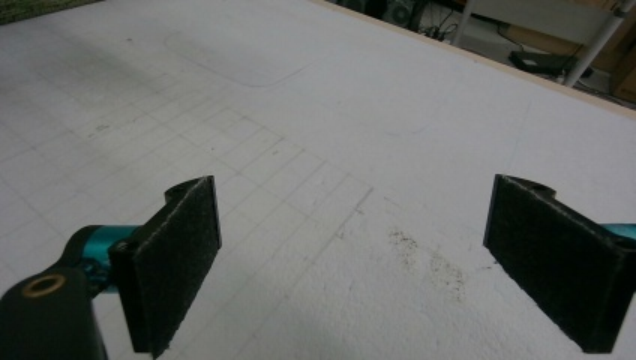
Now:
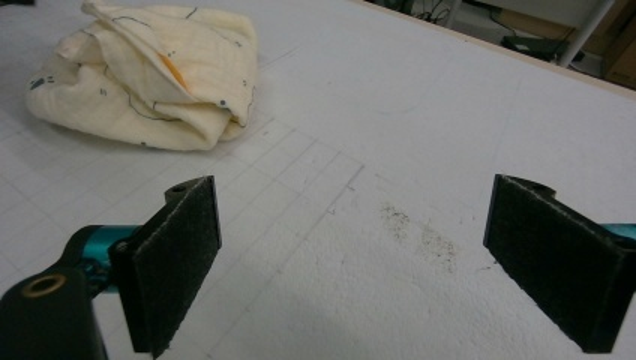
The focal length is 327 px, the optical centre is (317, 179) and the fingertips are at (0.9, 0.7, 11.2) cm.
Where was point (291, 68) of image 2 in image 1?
[302, 86]
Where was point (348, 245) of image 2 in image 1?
[356, 270]
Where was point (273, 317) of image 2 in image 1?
[280, 344]
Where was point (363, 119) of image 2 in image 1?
[373, 140]
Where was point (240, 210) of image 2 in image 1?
[249, 232]
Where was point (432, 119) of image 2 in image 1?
[441, 141]
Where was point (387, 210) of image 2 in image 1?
[396, 235]
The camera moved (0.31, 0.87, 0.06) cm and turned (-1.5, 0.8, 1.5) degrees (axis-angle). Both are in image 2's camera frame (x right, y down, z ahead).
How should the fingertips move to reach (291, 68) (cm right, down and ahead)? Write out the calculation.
Match in image 1: (302, 86)
Lens distortion: small
Corrected for the turn = (302, 86) rotated by (1.5, -0.8, -1.5) degrees = (295, 77)
Parallax in y = 77 - 68 = 9 px, too small to triangulate
Depth by eye ≈ 29.8 cm
Right of the camera = (x - centre x) * depth / focal length = (291 - 317) * 29.8 / 327 = -2.4 cm
Down from the camera = (y - centre y) * depth / focal length = (68 - 179) * 29.8 / 327 = -10.1 cm
Offset = (right, down, depth) - fingertips = (-2.4, -10.1, 29.8) - (0.9, 0.7, 11.2) = (-3.3, -10.8, 18.6) cm
Between the fingers? no
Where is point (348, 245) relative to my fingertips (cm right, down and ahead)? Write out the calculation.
Match in image 1: (356, 270)
Lens distortion: small
Corrected for the turn = (356, 270) rotated by (1.5, -0.8, -1.5) degrees = (353, 260)
Parallax in y = 260 - 245 = 15 px
Pixels from centre = 260 - 179 = 81 px
Depth = (focal length * move down - pixels from centre * move ahead) / parallax = (327 * 0.87 - 81 * 0.06) / 15 = (284.49 - 4.86) / 15 = 279.63 / 15 = 18.6 cm
Right of the camera = (x - centre x) * depth / focal length = (348 - 317) * 18.6 / 327 = 1.8 cm
Down from the camera = (y - centre y) * depth / focal length = (245 - 179) * 18.6 / 327 = 3.8 cm
Offset = (right, down, depth) - fingertips = (1.8, 3.8, 18.6) - (0.9, 0.7, 11.2) = (0.9, 3.1, 7.4) cm
Between the fingers? no
